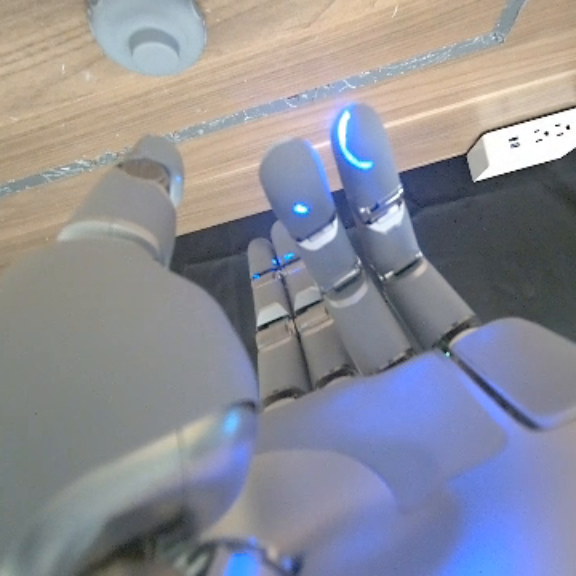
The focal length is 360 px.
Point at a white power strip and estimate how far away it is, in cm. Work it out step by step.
Pixel: (533, 143)
Endpoints: (520, 123), (532, 166)
Span in pixels = sqrt((532 - 520)^2 + (166 - 123)^2) = 45 px
Physical span: about 6.5 cm
Distance from the camera = focal length * physical span / span in pixels = 360 * 6.5 / 45 = 52.0 cm
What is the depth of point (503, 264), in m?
0.554
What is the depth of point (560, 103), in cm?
47.6
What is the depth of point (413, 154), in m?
0.517
